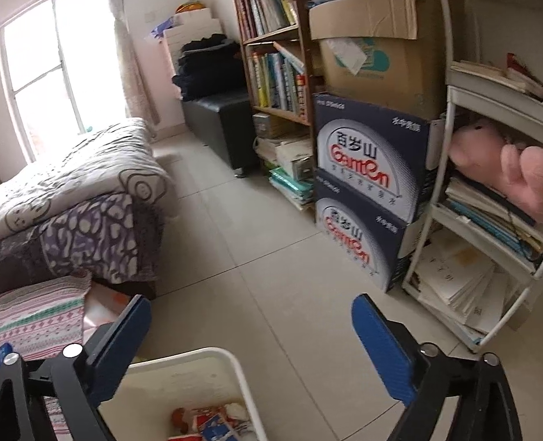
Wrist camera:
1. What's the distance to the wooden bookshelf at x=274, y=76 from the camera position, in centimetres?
Close to 89.6 centimetres.
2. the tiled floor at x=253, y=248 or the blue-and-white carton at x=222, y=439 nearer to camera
That would be the blue-and-white carton.
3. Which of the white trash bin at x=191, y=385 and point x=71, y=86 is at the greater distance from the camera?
The farther one is point x=71, y=86.
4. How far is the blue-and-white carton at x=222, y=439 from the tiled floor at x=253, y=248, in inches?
~24.2 inches
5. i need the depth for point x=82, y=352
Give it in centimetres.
The camera is 5.5 centimetres from point x=82, y=352.
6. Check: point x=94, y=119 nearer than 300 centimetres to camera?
Yep
